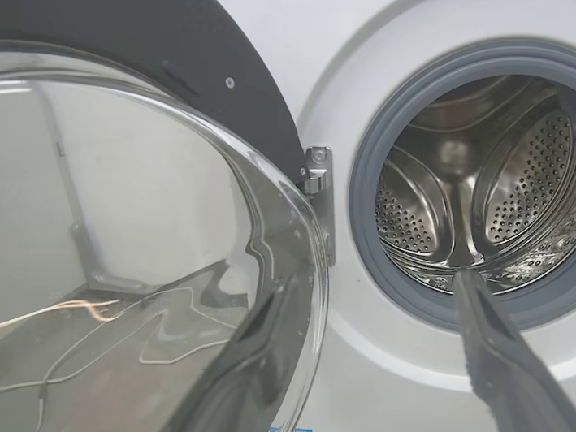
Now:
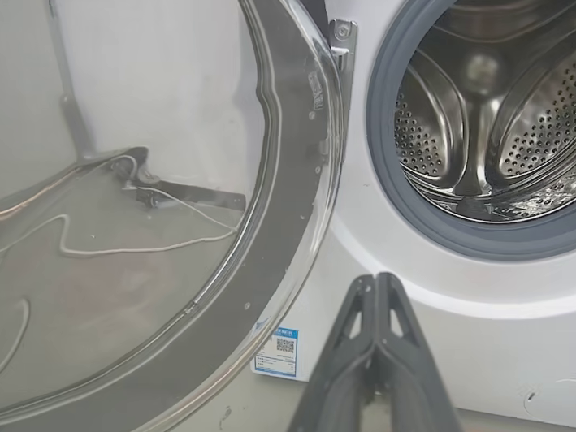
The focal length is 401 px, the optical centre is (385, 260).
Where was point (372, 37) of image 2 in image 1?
[346, 153]
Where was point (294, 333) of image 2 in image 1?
out of view
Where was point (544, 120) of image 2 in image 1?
[520, 188]
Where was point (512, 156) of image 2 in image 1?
[496, 224]
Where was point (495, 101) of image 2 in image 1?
[471, 178]
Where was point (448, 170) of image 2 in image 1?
[438, 245]
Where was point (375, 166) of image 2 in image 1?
[365, 263]
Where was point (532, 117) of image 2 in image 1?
[509, 185]
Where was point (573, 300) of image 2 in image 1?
out of view
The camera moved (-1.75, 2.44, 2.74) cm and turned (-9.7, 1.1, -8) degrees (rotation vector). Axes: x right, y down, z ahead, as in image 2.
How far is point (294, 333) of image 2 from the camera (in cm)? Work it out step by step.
Same point in image 1: out of view, so can't triangulate
Estimated depth: about 59.3 cm
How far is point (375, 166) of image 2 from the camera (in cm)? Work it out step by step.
Same point in image 1: (365, 263)
Lens distortion: small
Without the rotation = (365, 263) rotated by (9.7, -1.1, 8) degrees = (362, 191)
Parallax in y = 191 - 166 = 25 px
Pixels from centre = 191 - 260 = -69 px
Depth = (focal length * move down - pixels from centre * move ahead) / parallax = (401 * 2.44 - (-69) * 2.74) / 25 = (978.44 - (-189.06)) / 25 = 1167.5 / 25 = 46.7 cm
